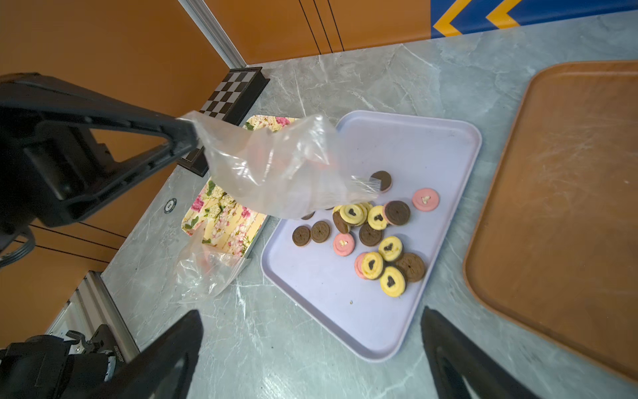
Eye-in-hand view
Kindly provide the distance between the floral tray at (224, 214) and the crumpled bag at (207, 273).
Answer: 0.141 m
Roughly how much farther back than the lavender tray at (345, 321) is the floral tray at (224, 214)?
Answer: 0.184 m
What is the depth separation between the cookies at (372, 238) and the spot at (133, 49), the farther of the two?
Answer: 0.284 m
How far does the spot at (208, 250) lie from the point of view of this shot?
Answer: 0.355 m
Okay, how far behind the brown tray at (569, 207) does the crumpled bag at (207, 273) sit?
Answer: 0.109 m
So how far away from us is the spot at (301, 100) in this picture?
Answer: 0.527 m
